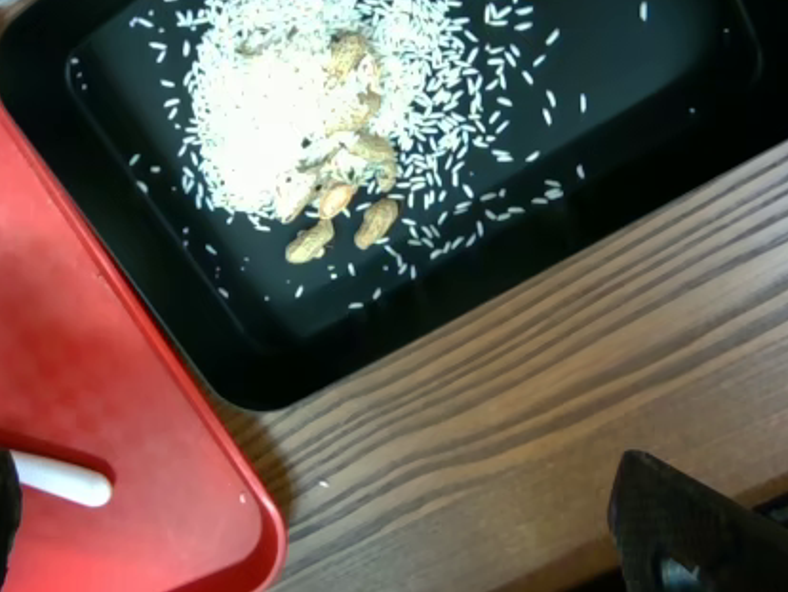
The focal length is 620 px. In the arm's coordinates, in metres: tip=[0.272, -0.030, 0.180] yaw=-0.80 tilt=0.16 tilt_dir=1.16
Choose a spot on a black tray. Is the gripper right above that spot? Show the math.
Black tray: at (710, 80)
Where the gripper would land: (342, 213)
Offset right in the image ≈ 0.148 m
Offset up in the image ≈ 0.057 m
Image right, in the arm's axes = (cos(yaw), sin(yaw)) = (cos(-0.80), sin(-0.80)) = (0.697, -0.717)
Image up, in the arm's axes = (-sin(yaw), cos(yaw)) = (0.717, 0.697)
Move = offset right · image right + offset up · image up = 0.148 · (0.697, -0.717) + 0.057 · (0.717, 0.697) = (0.144, -0.066) m
New position = tip + move = (0.272, -0.030) + (0.144, -0.066) = (0.416, -0.096) m
Length of the move = √(0.144² + (-0.066)²) = 0.158 m
Lined up (within 0.02 m)? 0.158 ≥ 0.02, so no
